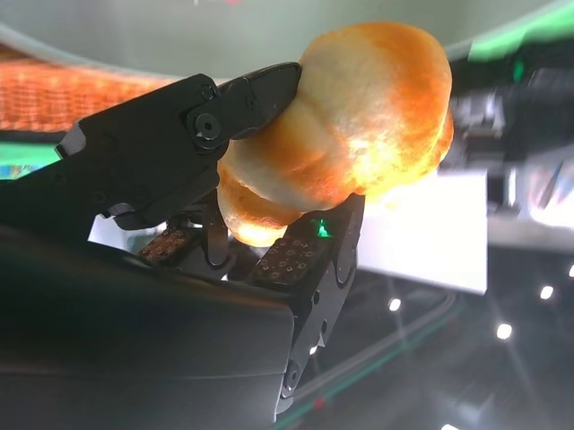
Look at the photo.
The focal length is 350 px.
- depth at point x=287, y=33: 20.5 centimetres.
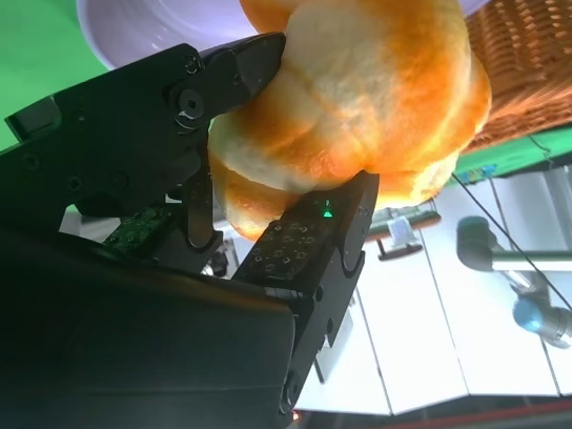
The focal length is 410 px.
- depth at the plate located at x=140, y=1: 16.2 centimetres.
